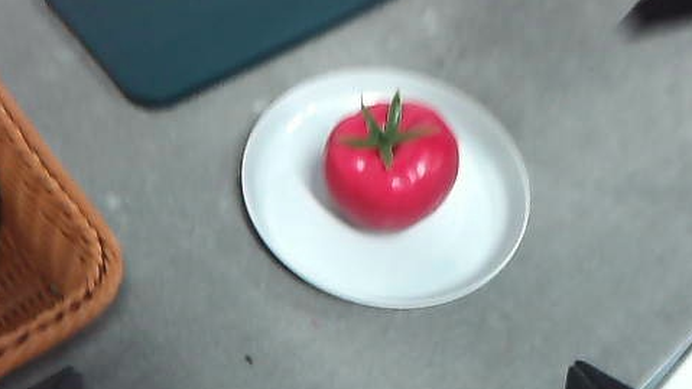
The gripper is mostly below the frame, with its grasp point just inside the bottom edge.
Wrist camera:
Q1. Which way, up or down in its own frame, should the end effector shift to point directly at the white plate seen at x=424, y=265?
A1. down

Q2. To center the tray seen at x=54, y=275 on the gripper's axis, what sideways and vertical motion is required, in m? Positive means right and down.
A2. [-0.150, 0.080]

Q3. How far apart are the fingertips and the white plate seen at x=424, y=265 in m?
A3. 0.292

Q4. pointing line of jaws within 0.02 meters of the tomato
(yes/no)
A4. no

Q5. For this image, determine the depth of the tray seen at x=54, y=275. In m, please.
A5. 0.359

